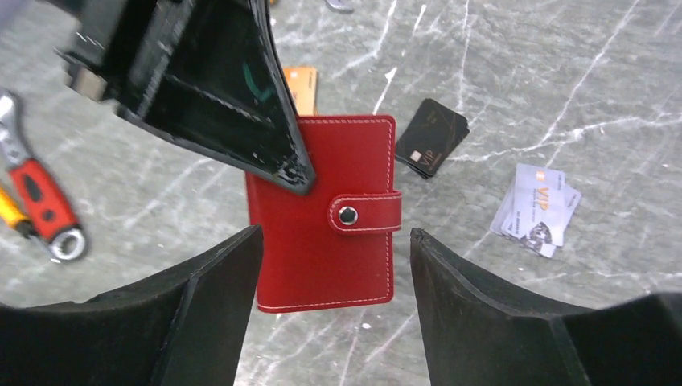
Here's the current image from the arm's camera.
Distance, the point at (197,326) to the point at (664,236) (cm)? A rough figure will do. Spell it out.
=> Forty-eight centimetres.
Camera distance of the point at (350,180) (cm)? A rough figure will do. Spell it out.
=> Eighteen centimetres.
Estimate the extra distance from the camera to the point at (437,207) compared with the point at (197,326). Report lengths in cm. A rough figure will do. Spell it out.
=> Thirty centimetres.
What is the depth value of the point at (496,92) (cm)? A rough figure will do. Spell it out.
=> Forty-three centimetres.
